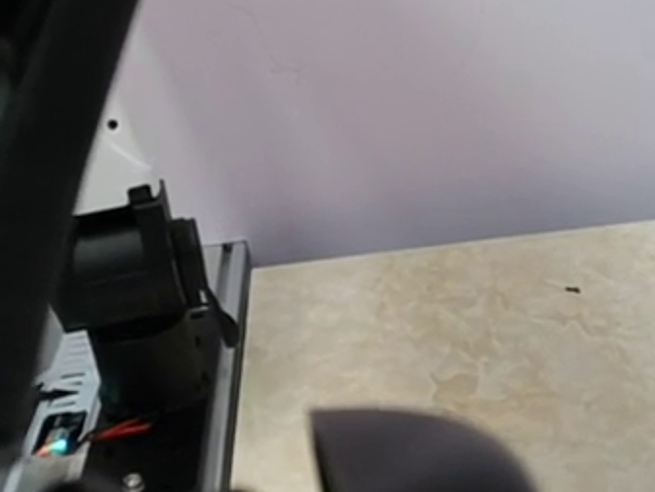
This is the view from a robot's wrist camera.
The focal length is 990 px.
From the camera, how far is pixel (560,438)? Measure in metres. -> 0.533 meters
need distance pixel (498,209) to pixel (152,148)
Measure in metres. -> 0.280 meters
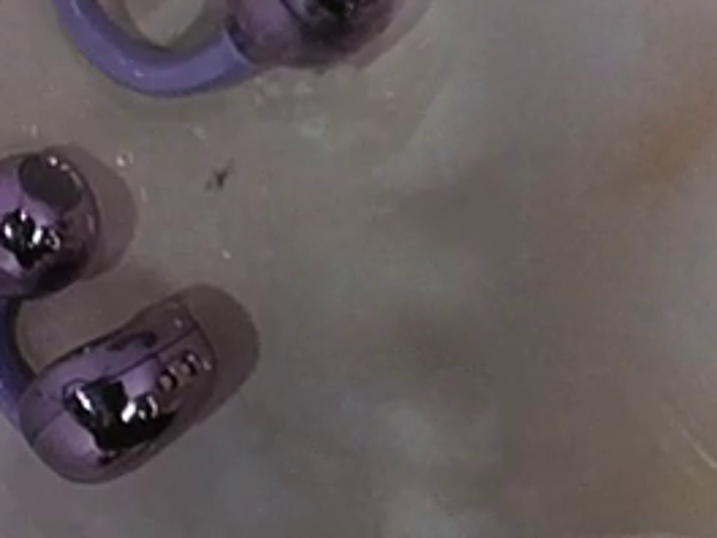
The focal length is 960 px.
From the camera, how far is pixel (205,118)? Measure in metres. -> 0.085 meters
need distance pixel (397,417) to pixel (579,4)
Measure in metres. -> 0.041 meters
